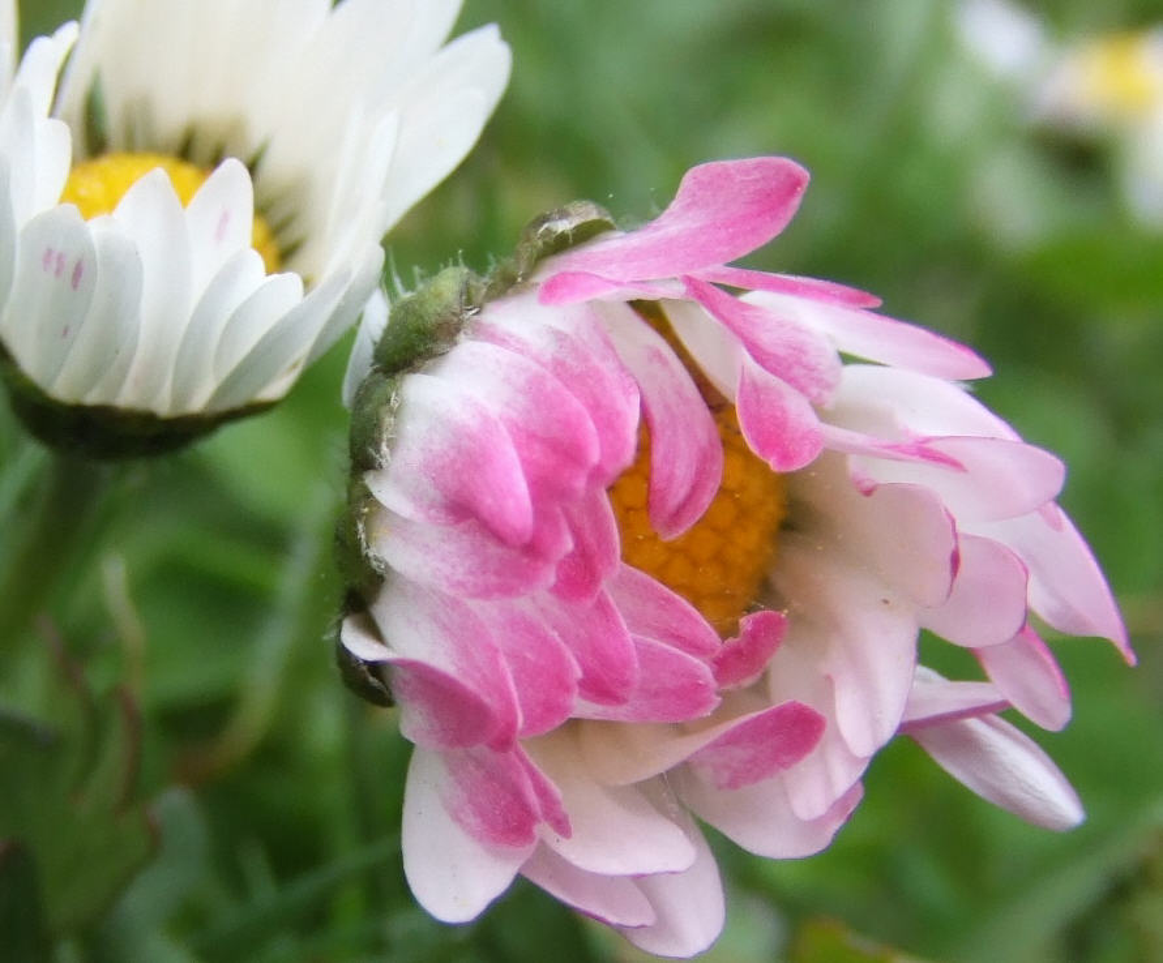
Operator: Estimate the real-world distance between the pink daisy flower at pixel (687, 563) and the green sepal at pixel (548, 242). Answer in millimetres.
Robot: roughly 8 millimetres
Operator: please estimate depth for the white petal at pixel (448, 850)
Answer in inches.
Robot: roughly 2.1 inches
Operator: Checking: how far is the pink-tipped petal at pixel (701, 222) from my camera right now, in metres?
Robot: roughly 0.054 metres
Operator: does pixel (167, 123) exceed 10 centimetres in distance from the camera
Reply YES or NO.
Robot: NO
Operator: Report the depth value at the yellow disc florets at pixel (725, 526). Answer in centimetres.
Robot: roughly 5.8 centimetres
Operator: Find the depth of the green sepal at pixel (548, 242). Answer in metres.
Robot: roughly 0.056 metres
